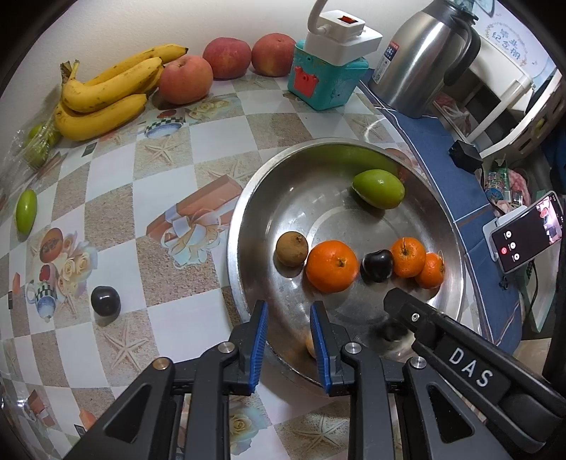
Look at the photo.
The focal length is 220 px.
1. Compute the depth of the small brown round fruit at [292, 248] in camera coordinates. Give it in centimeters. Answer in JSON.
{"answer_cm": 16.0}
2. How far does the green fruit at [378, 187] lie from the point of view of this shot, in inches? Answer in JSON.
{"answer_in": 7.3}
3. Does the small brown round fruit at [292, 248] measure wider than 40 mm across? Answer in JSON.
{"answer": false}
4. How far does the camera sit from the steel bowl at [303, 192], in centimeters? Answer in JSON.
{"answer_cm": 19.7}
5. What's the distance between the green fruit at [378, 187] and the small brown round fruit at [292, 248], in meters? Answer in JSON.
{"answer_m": 0.104}
